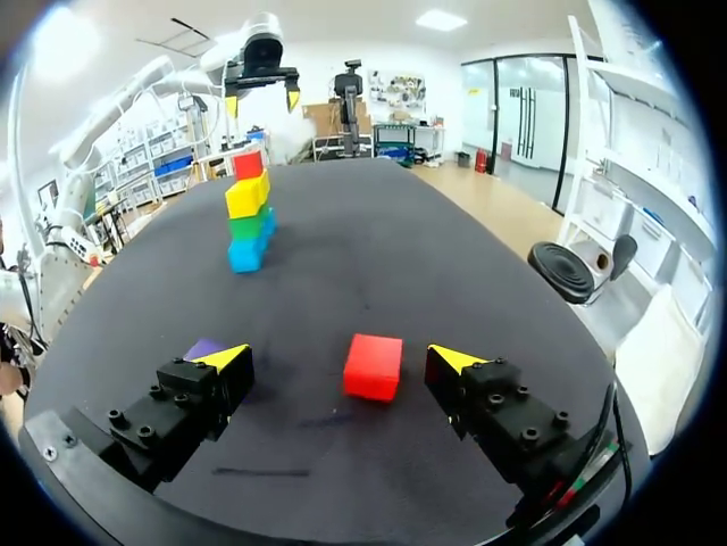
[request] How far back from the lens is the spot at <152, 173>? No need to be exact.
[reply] 289 cm
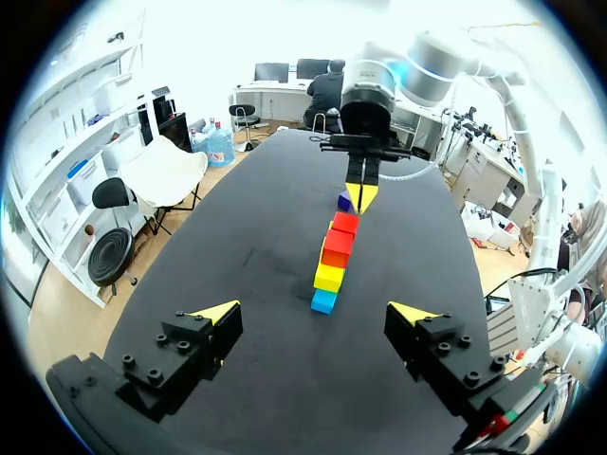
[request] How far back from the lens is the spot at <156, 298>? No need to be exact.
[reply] 25 cm
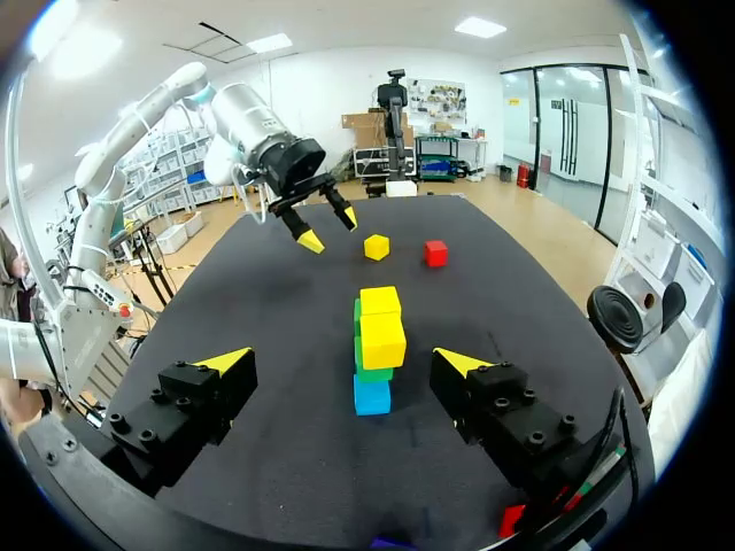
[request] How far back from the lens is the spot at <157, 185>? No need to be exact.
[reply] 353 cm
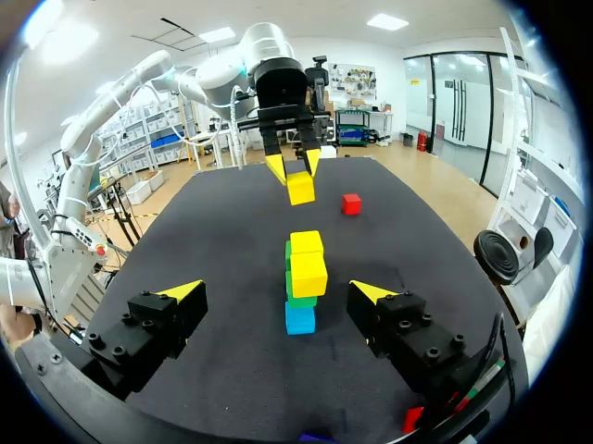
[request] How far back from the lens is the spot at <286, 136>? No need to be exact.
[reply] 372 cm
